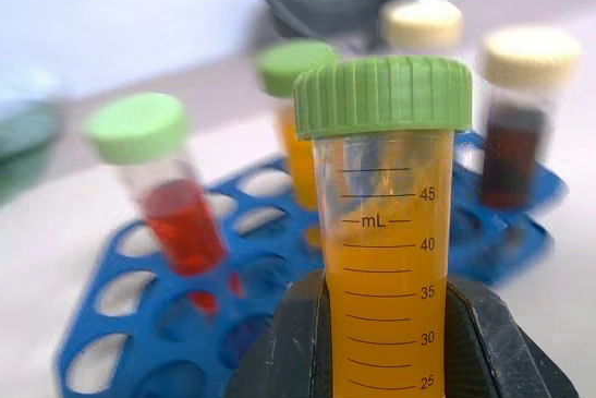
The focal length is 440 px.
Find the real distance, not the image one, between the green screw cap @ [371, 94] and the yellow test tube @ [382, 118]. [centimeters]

Best guess: 0.4 cm.

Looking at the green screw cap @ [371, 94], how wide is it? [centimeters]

Close to 1.1 cm.

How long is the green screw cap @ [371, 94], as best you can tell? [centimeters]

Around 3.2 cm, longest side.

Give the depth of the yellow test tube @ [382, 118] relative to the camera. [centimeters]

The camera is 7.0 cm from the yellow test tube @ [382, 118].

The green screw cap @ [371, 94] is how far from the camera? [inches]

About 2.7 in.

